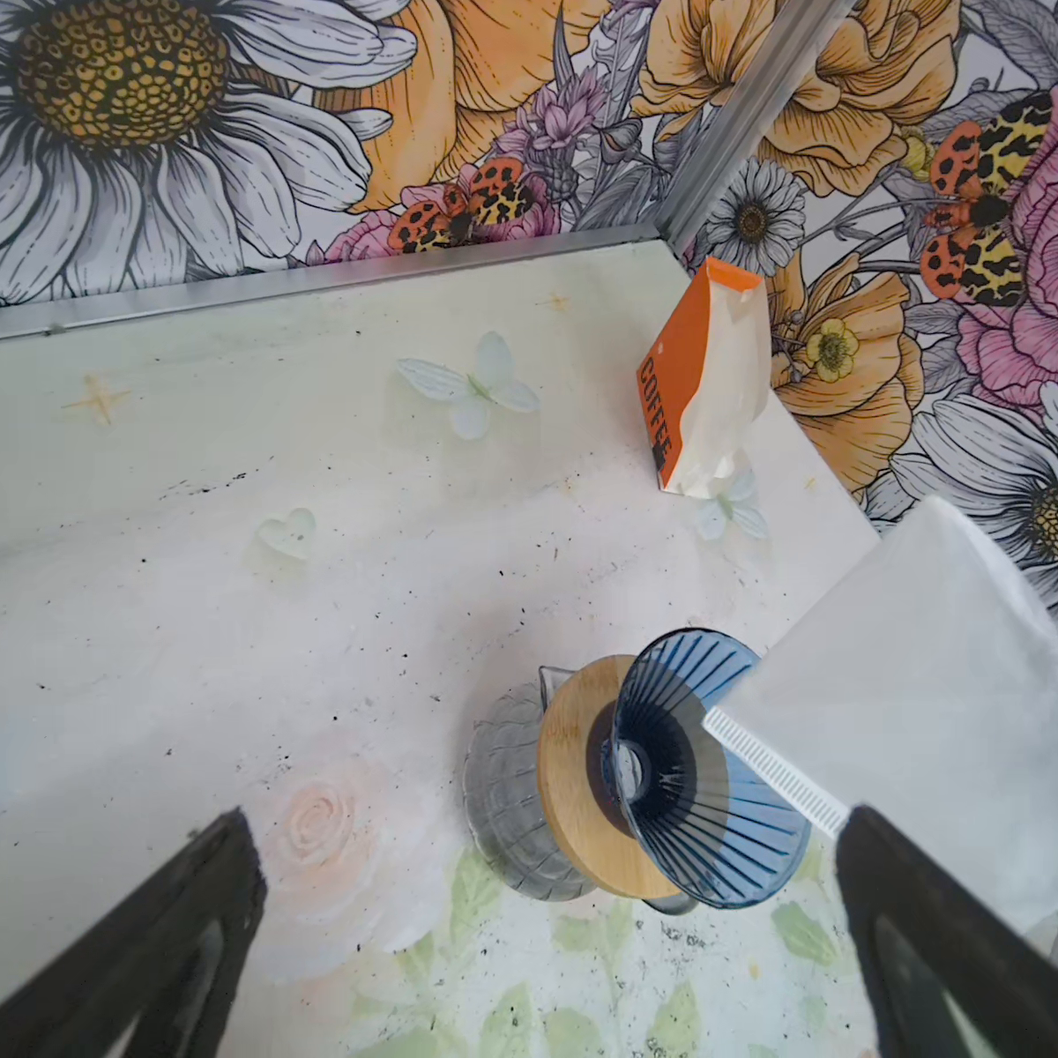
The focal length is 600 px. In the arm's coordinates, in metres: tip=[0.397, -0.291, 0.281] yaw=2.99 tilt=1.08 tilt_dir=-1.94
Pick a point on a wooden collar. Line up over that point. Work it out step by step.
Wooden collar: pixel (578, 778)
Going straight down, the gripper lands at: (346, 898)
Gap right in the picture ≈ 0.081 m
Gap up in the picture ≈ 0.041 m
Picture right, in the arm's axes = (cos(yaw), sin(yaw)) = (cos(2.99), sin(2.99)) = (-0.989, 0.151)
Picture up, in the arm's axes = (-sin(yaw), cos(yaw)) = (-0.151, -0.989)
Move = gap right · picture right + gap up · picture up = 0.081 · (-0.989, 0.151) + 0.041 · (-0.151, -0.989) = (-0.086, -0.028) m
Target = tip + move = (0.397, -0.291) + (-0.086, -0.028) = (0.311, -0.319) m
Distance to move = √((-0.086)² + (-0.028)²) = 0.090 m
Lined up already (within 0.02 m)? 0.090 ≥ 0.02, so no
